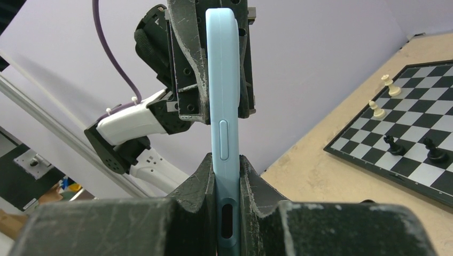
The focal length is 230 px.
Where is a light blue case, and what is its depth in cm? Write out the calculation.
Location: (222, 31)
Edge pixels: (211, 132), (238, 131)
Apparent size = √((238 - 211)² + (132 - 131)²) = 27 px
Physical size ≈ 1.1 cm
Distance = focal length · physical size / apparent size = 230 · 1.1 / 27 = 9.4 cm
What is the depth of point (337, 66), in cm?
77.4
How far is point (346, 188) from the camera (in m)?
0.480
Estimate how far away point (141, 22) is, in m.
0.259
